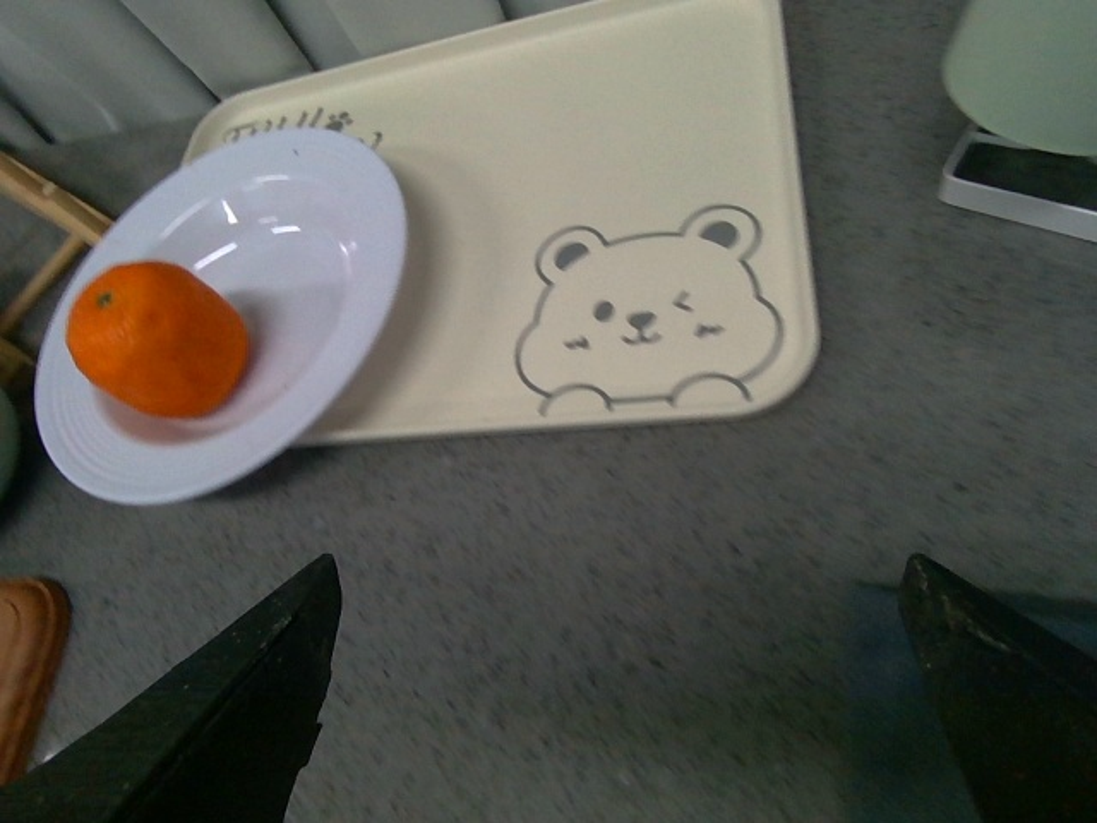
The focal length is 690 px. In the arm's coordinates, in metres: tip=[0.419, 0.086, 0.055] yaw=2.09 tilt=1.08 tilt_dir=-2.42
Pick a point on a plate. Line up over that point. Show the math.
Plate: at (287, 222)
Spot straight below the gripper: (737, 705)
Gap right in the picture ≈ -0.221 m
Gap up in the picture ≈ 0.267 m
Picture right, in the arm's axes = (cos(yaw), sin(yaw)) = (cos(2.09), sin(2.09)) = (-0.496, 0.868)
Picture up, in the arm's axes = (-sin(yaw), cos(yaw)) = (-0.868, -0.496)
Move = gap right × picture right + gap up × picture up = -0.221 × (-0.496, 0.868) + 0.267 × (-0.868, -0.496) = (-0.122, -0.324) m
New position = tip + move = (0.419, 0.086) + (-0.122, -0.324) = (0.297, -0.238) m
Length of the move = √((-0.122)² + (-0.324)²) = 0.346 m
Lined up before moving (within 0.02 m)? 0.346 ≥ 0.02, so no
